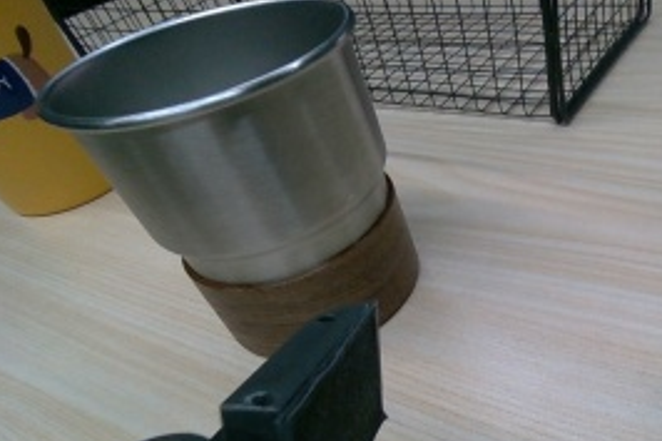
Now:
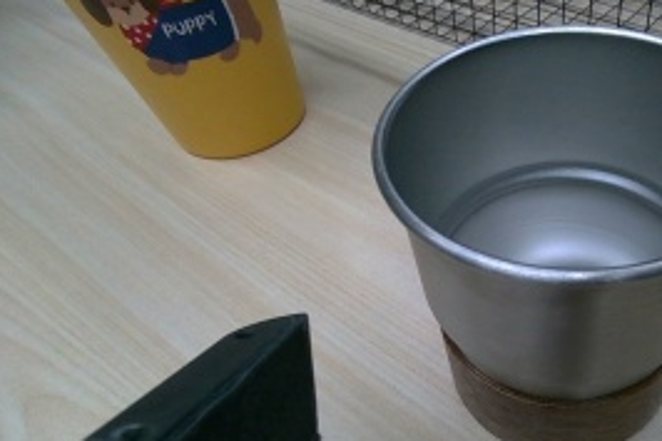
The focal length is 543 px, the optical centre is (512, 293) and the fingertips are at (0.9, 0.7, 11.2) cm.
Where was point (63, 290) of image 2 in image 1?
out of view
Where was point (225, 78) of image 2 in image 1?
[33, 136]
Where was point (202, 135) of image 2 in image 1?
[24, 193]
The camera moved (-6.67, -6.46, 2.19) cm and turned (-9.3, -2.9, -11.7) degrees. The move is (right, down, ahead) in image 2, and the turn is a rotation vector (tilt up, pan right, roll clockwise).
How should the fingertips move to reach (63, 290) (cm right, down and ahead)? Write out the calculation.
Match in image 1: out of view, so can't triangulate
Depth by eye ≈ 19.5 cm
Right of the camera ≈ -16.3 cm
Down from the camera ≈ -0.1 cm
From the fingertips = (right, down, depth) - fingertips = (-16.3, -0.1, 19.5) - (0.9, 0.7, 11.2) = (-17.2, -0.8, 8.3) cm
Would closing now pinch that exact spot? no
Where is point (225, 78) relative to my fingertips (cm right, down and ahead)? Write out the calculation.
Match in image 1: (33, 136)
Lens distortion: small
Without the rotation = (33, 136) rotated by (9.3, 2.9, 11.7) degrees = (97, -53)
Parallax in y = -53 - 78 = -131 px
Pixels from centre = -53 - 293 = -346 px
Depth = (focal length * move down - pixels from centre * move ahead) / parallax = (543 * (-6.46) - (-346) * 2.19) / (-131) = (-3507.78 - (-757.74)) / (-131) = -2750.04 / (-131) = 21.0 cm
Right of the camera = (x - centre x) * depth / focal length = (225 - 512) * 21.0 / 543 = -11.1 cm
Down from the camera = (y - centre y) * depth / focal length = (78 - 293) * 21.0 / 543 = -8.3 cm
From the fingertips = (right, down, depth) - fingertips = (-11.1, -8.3, 21.0) - (0.9, 0.7, 11.2) = (-12.0, -9.0, 9.8) cm
Would closing now pinch that exact spot? no
